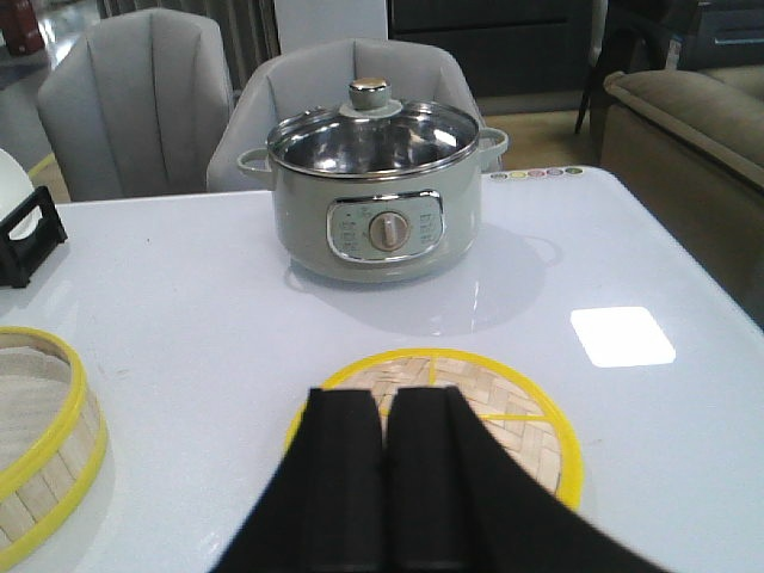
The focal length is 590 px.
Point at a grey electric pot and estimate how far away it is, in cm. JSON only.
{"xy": [373, 178], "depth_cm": 56.5}
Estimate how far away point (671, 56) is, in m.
1.66
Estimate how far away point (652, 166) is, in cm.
145.0
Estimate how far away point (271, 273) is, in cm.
68.9
